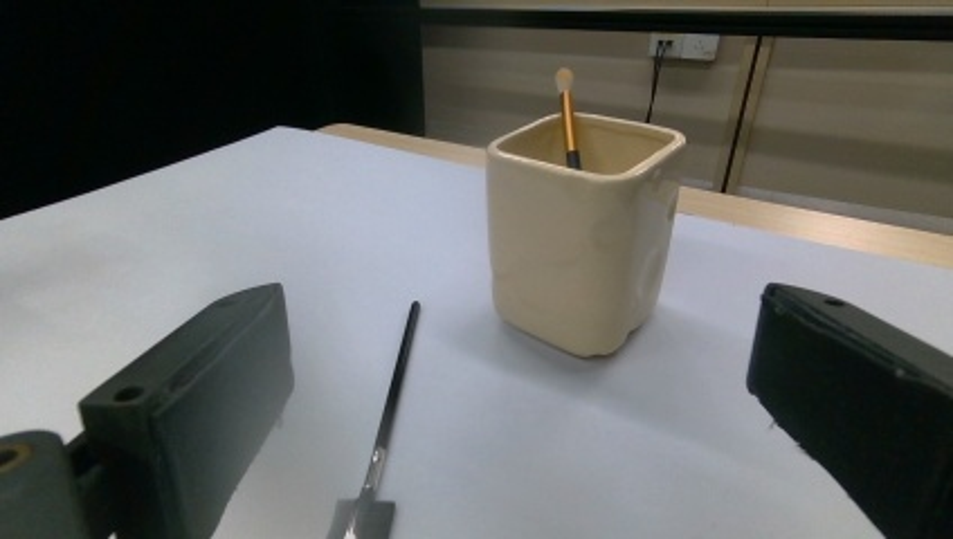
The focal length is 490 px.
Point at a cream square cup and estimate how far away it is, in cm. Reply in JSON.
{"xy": [581, 221], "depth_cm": 22.1}
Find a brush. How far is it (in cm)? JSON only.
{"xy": [565, 75], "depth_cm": 28.1}
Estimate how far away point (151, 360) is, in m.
0.064
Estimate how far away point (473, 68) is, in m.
1.640
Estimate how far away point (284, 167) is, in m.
0.550
